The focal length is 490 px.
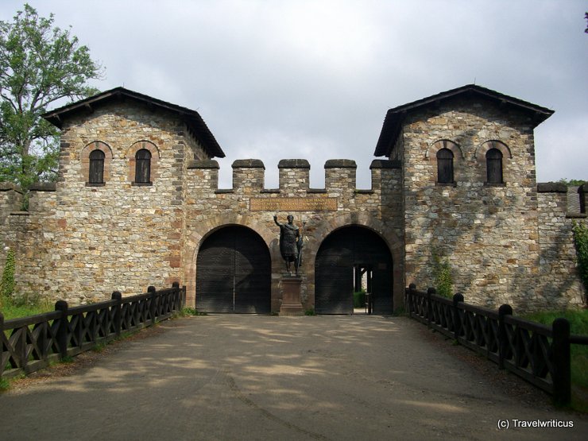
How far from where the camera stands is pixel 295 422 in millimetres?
5113

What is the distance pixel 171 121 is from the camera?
15.5 m

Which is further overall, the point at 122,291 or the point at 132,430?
the point at 122,291

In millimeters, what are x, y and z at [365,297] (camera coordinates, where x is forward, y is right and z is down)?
(24797, 3626, 3887)

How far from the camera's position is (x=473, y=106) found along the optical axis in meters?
15.1

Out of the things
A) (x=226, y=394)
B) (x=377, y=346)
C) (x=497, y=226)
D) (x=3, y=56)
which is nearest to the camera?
(x=226, y=394)

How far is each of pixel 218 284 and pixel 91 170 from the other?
5390 mm

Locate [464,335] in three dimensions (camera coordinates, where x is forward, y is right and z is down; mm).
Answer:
(9273, 3214, 2173)

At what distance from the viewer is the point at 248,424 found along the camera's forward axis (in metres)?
5.04

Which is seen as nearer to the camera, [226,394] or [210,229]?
[226,394]

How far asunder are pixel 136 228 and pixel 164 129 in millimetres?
3209

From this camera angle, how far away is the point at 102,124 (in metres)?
15.6

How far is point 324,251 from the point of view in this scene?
625 inches

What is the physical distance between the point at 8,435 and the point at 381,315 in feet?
38.4

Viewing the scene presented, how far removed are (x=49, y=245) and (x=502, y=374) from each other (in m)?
13.3

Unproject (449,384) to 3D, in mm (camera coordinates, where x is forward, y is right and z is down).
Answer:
(6707, 2119, 2244)

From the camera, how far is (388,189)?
15.5 m

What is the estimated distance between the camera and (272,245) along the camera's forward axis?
603 inches

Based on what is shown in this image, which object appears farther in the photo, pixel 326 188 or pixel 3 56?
pixel 3 56

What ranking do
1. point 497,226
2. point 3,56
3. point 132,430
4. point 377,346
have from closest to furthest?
point 132,430
point 377,346
point 497,226
point 3,56

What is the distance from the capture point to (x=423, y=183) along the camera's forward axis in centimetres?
1486

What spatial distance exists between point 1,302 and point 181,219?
584 centimetres

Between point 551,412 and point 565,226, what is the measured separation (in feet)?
35.6
